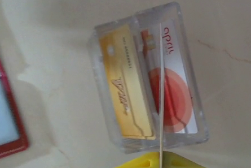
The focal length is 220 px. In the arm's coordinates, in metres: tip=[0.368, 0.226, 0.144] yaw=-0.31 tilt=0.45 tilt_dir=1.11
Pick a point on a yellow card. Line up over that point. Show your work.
Yellow card: at (123, 89)
Where the gripper would land: (153, 125)
Gap right in the picture ≈ -0.024 m
Gap up in the picture ≈ 0.027 m
Picture right, in the arm's axes = (cos(yaw), sin(yaw)) = (cos(-0.31), sin(-0.31)) = (0.952, -0.305)
Picture up, in the arm's axes = (-sin(yaw), cos(yaw)) = (0.305, 0.952)
Move = gap right × picture right + gap up × picture up = -0.024 × (0.952, -0.305) + 0.027 × (0.305, 0.952) = (-0.015, 0.033) m
Target = tip + move = (0.368, 0.226) + (-0.015, 0.033) = (0.353, 0.259) m
Length of the move = √((-0.015)² + 0.033²) = 0.036 m
Lined up before the move (within 0.02 m)? 0.036 ≥ 0.02, so no
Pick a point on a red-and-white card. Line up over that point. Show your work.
Red-and-white card: at (177, 93)
Where the gripper would land: (153, 125)
Gap right in the picture ≈ 0.018 m
Gap up in the picture ≈ 0.025 m
Picture right, in the arm's axes = (cos(yaw), sin(yaw)) = (cos(-0.31), sin(-0.31)) = (0.952, -0.305)
Picture up, in the arm's axes = (-sin(yaw), cos(yaw)) = (0.305, 0.952)
Move = gap right × picture right + gap up × picture up = 0.018 × (0.952, -0.305) + 0.025 × (0.305, 0.952) = (0.025, 0.018) m
Target = tip + move = (0.368, 0.226) + (0.025, 0.018) = (0.393, 0.244) m
Length of the move = √(0.025² + 0.018²) = 0.031 m
Lined up before the move (within 0.02 m)? 0.031 ≥ 0.02, so no
